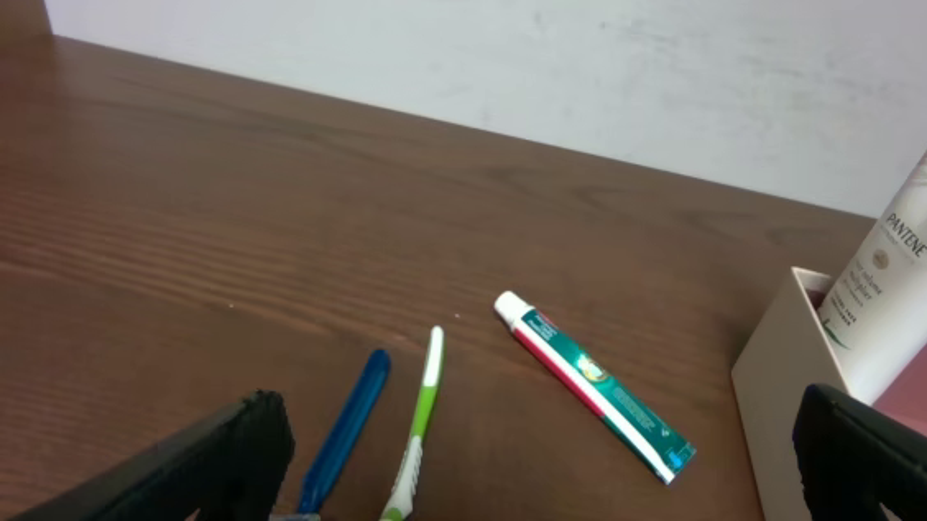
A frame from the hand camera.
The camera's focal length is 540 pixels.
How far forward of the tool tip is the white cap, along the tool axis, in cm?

21.4 cm.

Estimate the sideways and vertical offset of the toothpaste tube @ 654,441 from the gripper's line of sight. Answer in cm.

Right: 6.7 cm, down: 15.7 cm.

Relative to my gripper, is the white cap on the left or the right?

Left.

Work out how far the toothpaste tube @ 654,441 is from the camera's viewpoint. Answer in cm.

28.6 cm.

